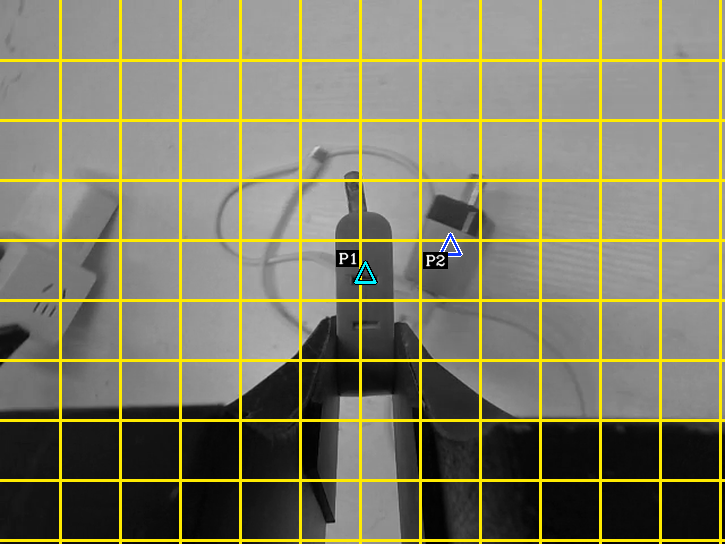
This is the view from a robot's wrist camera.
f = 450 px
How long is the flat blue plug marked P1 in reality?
2.1 inches.
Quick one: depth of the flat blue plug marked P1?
5.0 inches.
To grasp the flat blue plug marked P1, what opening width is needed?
0.6 inches.
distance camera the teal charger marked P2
8.2 inches.
